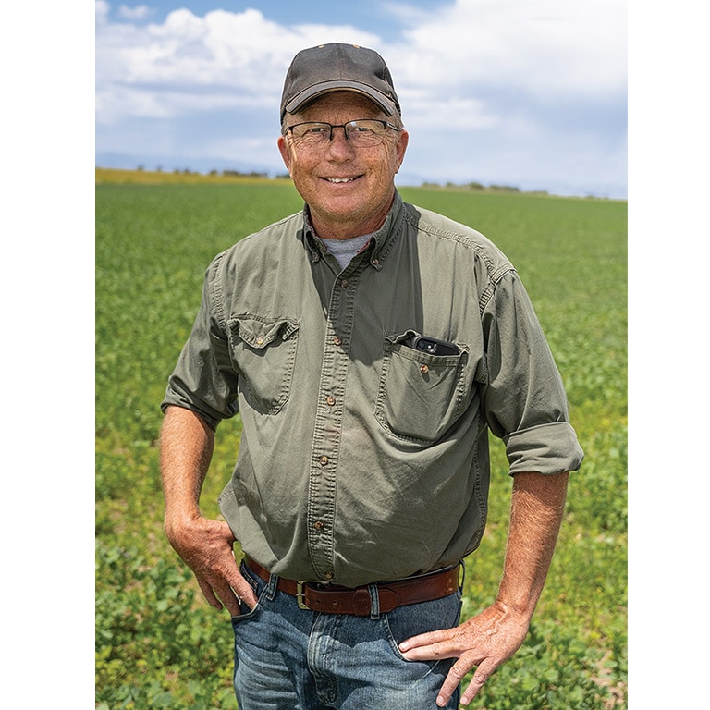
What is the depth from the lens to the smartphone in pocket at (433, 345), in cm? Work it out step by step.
Opposite edges: (413, 341), (460, 353)
Physical span across the line of sight ≈ 10.8 cm
Apparent span = √((460 - 413)² + (353 - 341)²) = 49 px
Focal length ≈ 900 px
Distance = focal length · physical span / apparent span = 900 · 10.8 / 49 = 198.4 cm
